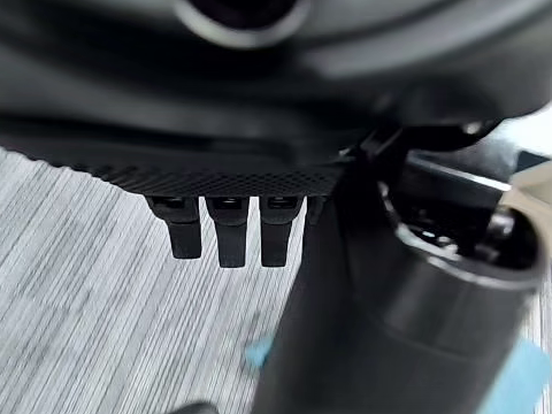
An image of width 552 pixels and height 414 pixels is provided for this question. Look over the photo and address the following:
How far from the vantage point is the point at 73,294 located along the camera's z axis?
582 millimetres

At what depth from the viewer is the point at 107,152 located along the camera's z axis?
0.218 ft

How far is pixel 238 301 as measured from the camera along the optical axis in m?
0.647

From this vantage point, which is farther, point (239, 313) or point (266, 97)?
point (239, 313)

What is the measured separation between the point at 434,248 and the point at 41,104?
0.071 m

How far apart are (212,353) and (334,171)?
1.990 feet

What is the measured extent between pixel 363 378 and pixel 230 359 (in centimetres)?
59.9

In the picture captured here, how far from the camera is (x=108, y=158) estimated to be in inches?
2.69

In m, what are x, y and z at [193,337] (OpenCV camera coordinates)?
(-0.147, 0.234, 0.608)

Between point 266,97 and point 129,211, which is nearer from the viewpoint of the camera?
point 266,97

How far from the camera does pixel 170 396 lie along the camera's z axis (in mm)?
570

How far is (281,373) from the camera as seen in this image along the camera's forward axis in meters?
0.090

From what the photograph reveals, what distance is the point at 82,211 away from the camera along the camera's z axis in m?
0.629

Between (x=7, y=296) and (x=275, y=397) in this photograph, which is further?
(x=7, y=296)

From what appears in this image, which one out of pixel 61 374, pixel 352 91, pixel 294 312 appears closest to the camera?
pixel 352 91

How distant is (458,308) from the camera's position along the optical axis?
0.199ft

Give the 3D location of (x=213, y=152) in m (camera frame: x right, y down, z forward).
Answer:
(-0.011, -0.010, 0.064)

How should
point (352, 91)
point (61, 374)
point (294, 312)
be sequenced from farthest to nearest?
point (61, 374), point (294, 312), point (352, 91)

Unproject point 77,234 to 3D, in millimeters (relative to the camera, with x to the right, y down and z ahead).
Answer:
(-353, 49, 615)

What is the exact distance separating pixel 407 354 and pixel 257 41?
6.3 cm

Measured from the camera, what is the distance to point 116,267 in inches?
24.10

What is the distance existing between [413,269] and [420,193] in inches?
0.56

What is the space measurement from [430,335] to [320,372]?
2.8 centimetres
